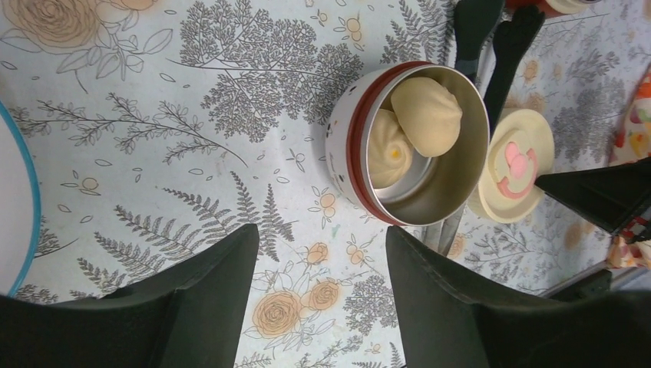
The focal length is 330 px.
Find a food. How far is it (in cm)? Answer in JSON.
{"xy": [424, 103], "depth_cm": 21.9}
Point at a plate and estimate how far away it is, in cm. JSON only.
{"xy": [19, 183], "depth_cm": 17.6}
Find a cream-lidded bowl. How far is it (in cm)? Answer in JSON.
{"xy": [427, 195], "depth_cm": 26.6}
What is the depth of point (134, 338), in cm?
5.4
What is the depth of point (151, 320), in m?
0.059
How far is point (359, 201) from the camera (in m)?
0.222
